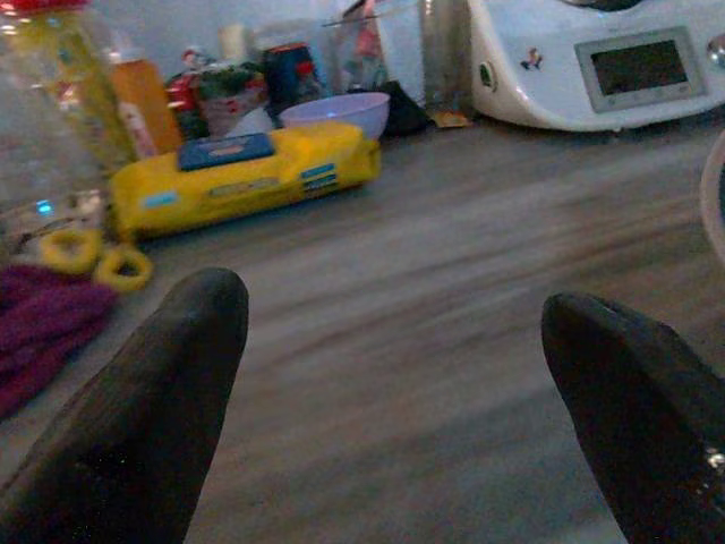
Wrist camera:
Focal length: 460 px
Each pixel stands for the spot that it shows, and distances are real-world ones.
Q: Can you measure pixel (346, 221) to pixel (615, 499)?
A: 33.6 cm
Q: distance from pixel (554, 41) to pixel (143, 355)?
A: 52.9 cm
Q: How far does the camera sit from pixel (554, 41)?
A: 47.7 cm
